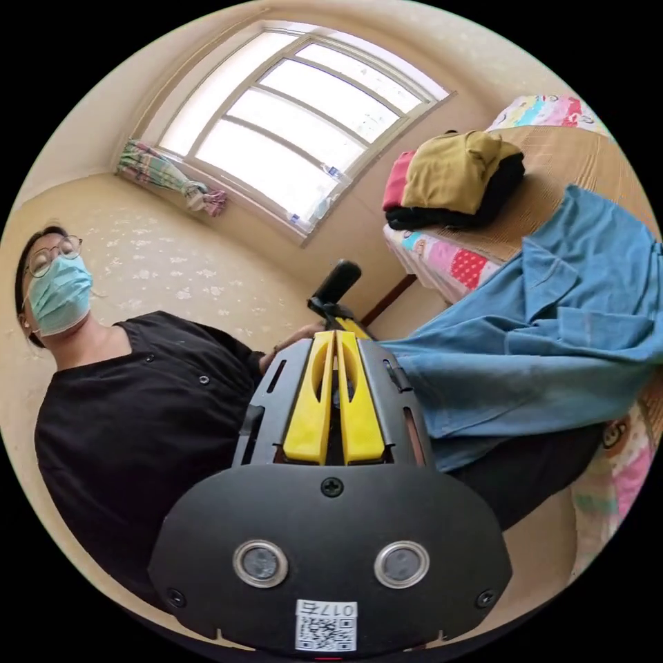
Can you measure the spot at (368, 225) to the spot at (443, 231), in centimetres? 97.8 centimetres
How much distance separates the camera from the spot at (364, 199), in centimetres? 120.9 centimetres
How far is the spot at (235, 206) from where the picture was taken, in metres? 1.181 metres
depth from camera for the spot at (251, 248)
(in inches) 55.2 inches
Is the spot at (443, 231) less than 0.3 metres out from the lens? Nope
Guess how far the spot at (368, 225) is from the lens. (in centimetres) 133.1 centimetres
